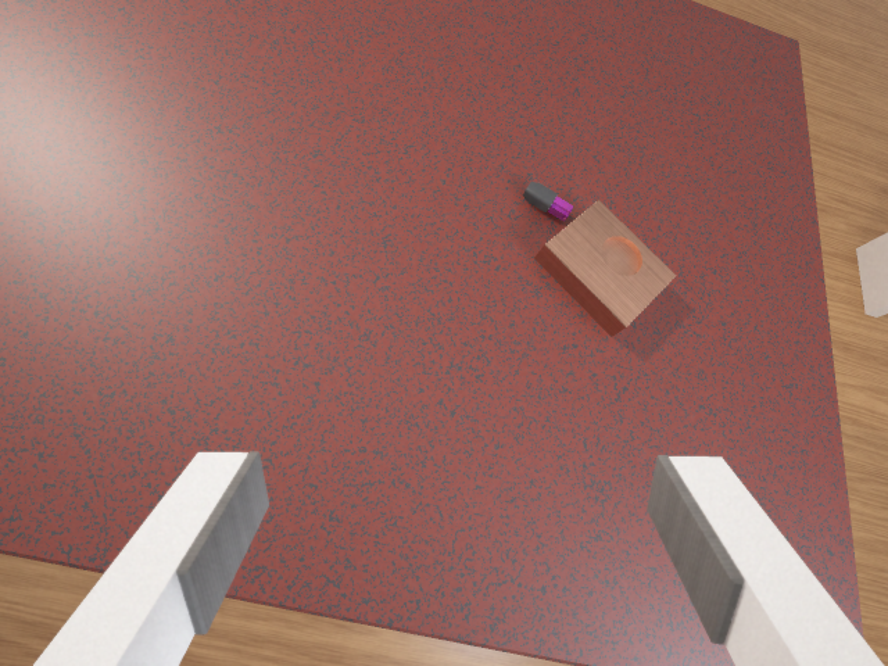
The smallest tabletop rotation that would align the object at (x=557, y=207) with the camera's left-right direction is 29 degrees.
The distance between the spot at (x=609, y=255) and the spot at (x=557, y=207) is 2 inches.
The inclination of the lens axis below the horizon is 66 degrees.
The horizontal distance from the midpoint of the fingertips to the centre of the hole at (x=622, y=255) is 9 inches.
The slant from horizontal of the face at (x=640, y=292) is 0 degrees.
